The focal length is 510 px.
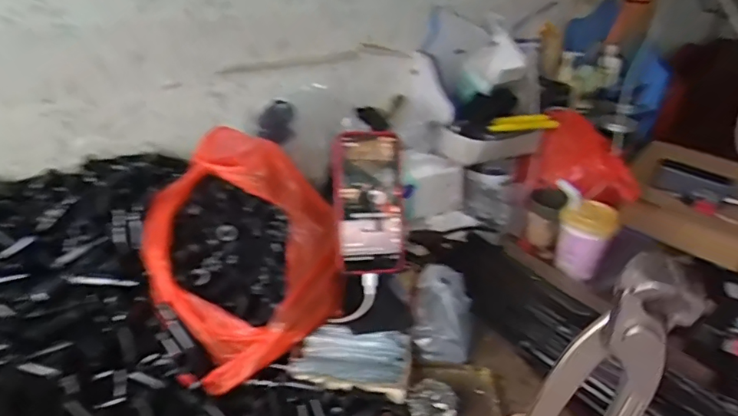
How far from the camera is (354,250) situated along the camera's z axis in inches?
23.64

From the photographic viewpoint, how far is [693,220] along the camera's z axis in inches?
37.97

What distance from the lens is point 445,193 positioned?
0.877 m

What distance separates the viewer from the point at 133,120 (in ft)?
2.564

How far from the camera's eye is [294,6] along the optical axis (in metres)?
0.870

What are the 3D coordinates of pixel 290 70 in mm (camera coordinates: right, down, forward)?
(-135, -235, 882)

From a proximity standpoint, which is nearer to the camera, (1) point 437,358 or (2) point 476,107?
(1) point 437,358

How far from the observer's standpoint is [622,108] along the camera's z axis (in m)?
1.260

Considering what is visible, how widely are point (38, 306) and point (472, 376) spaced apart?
0.489m

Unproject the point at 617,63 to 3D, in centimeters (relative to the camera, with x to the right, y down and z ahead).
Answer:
(58.7, -34.1, 121.1)

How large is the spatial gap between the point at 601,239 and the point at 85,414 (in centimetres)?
71.2

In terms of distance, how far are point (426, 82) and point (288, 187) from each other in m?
0.466

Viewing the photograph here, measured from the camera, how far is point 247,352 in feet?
1.761

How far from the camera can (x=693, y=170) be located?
999 mm

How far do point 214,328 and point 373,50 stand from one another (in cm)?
59.5

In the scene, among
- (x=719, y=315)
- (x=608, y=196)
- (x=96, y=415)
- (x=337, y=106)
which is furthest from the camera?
(x=719, y=315)

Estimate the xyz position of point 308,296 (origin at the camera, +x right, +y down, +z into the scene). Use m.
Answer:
(-0.067, 0.098, 0.568)

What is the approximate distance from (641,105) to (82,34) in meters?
1.236

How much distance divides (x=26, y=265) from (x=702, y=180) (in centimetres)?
111.3

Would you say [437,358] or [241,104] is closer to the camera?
[437,358]

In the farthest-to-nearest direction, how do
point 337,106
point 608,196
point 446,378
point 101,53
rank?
point 608,196
point 337,106
point 101,53
point 446,378

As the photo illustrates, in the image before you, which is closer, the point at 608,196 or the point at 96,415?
the point at 96,415

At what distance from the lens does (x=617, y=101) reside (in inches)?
49.12
